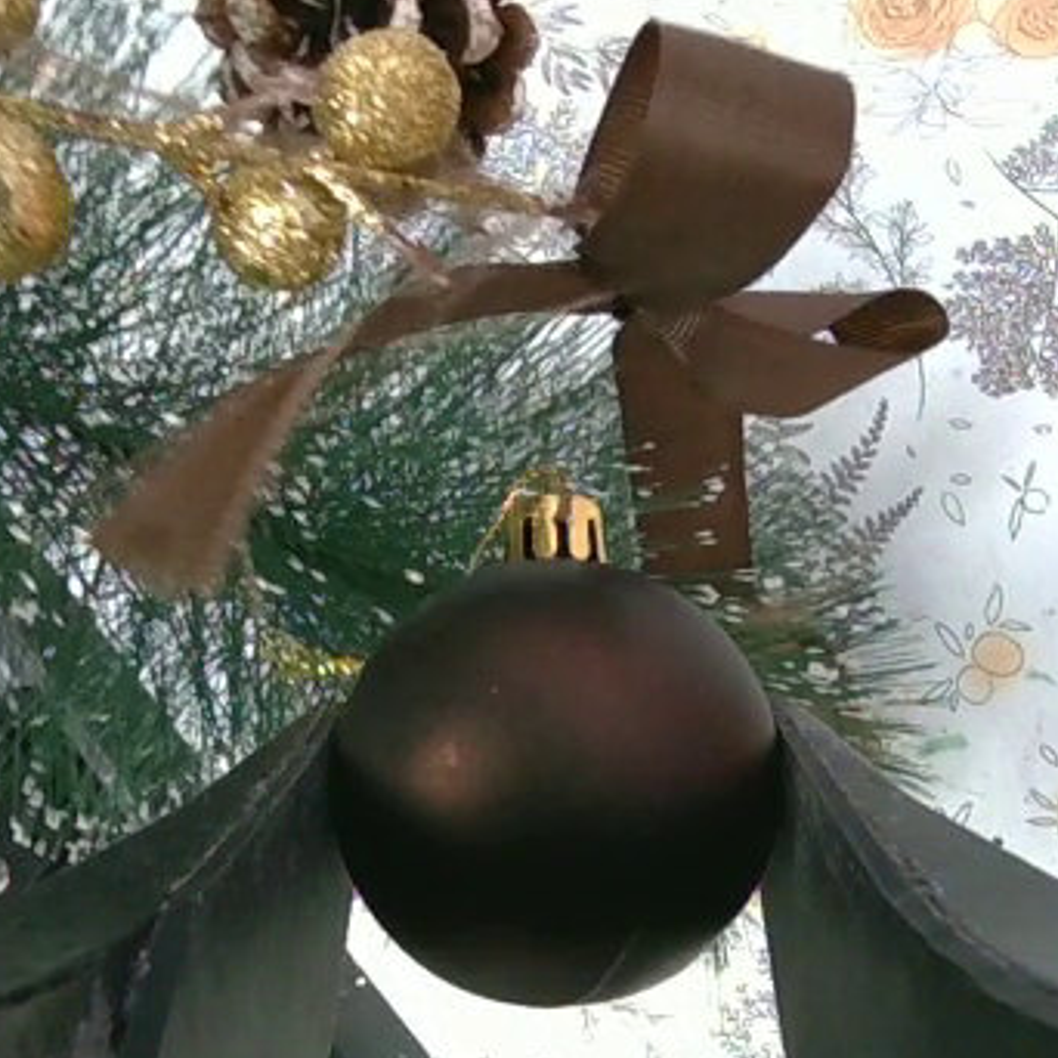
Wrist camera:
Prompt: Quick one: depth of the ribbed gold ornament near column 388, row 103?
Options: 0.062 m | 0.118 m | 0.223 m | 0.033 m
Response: 0.118 m

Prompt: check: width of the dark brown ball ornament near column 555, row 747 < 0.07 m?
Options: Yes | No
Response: Yes

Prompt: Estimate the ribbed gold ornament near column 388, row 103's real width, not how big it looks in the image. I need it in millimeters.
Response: 14 mm

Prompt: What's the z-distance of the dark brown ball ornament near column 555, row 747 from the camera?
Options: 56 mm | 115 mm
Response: 115 mm

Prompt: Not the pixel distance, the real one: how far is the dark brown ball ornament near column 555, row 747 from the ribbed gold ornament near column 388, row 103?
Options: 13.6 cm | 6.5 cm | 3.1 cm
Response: 6.5 cm

